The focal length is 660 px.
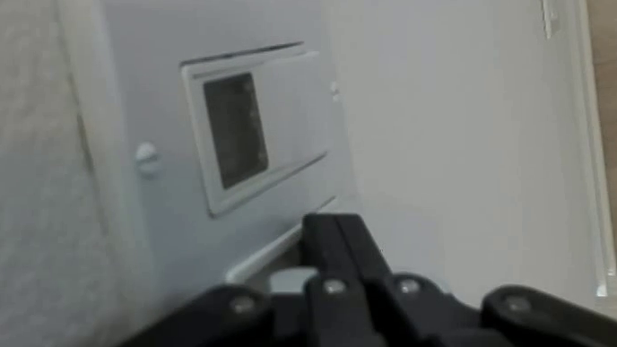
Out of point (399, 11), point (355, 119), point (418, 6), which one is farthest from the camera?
point (418, 6)

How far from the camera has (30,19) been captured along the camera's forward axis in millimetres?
106

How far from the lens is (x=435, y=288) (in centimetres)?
13.3

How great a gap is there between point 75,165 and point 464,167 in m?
0.301

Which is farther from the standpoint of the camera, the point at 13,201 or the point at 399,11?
the point at 399,11

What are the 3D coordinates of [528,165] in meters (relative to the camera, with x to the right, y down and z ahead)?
(0.189, -0.007, 0.610)

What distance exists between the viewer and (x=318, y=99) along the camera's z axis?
19.1 centimetres

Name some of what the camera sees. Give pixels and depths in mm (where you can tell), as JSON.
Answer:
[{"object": "small dark window", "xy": [237, 129]}, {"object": "socket plate", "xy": [546, 5]}, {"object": "white wall plate", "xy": [179, 230], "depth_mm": 128}]

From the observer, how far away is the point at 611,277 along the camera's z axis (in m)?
1.277

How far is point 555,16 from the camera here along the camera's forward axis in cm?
86.0

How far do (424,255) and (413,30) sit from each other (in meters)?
0.104

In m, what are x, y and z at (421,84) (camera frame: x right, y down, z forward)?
(0.051, -0.041, 0.319)

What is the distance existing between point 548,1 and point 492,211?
0.434m

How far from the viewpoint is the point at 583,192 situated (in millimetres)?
1112

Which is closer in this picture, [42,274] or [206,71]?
[42,274]

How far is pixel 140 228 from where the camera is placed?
11.8cm

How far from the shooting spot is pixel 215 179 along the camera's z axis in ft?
0.459

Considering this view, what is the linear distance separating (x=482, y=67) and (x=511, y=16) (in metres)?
0.146
